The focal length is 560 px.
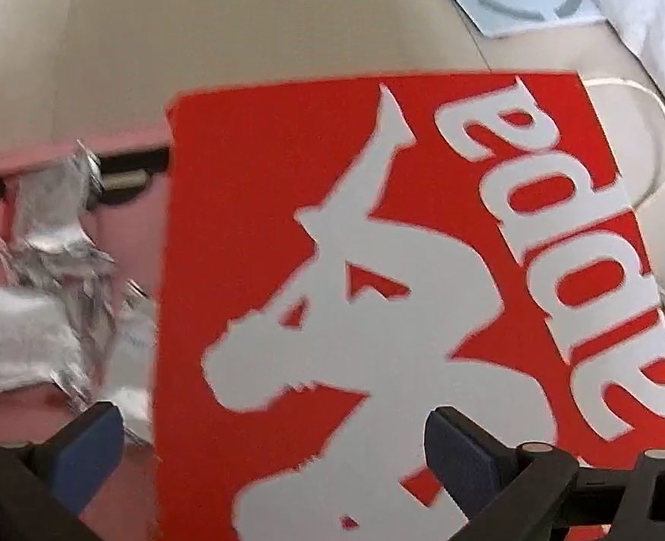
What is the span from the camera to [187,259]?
0.260m

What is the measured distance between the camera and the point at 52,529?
0.061 metres

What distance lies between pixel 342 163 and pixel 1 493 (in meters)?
0.236

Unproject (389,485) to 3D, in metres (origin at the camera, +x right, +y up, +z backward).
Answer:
(0.024, -0.085, -0.214)

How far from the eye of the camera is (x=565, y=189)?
0.886ft

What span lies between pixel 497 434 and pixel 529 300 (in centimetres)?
6.2

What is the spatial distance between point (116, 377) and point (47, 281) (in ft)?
0.251

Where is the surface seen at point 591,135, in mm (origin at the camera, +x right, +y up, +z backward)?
(145, 74, -285)

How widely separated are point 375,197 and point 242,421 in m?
0.122

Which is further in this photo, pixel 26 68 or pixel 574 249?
pixel 26 68

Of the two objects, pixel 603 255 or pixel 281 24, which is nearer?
pixel 603 255

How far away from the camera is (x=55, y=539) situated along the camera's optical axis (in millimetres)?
59

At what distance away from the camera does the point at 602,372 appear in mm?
229

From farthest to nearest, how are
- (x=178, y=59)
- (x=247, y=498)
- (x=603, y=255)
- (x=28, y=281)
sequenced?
1. (x=178, y=59)
2. (x=28, y=281)
3. (x=603, y=255)
4. (x=247, y=498)

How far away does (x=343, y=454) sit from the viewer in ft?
0.723

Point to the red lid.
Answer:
[420, 300]

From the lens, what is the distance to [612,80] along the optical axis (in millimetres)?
709

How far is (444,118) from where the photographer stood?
0.291 meters
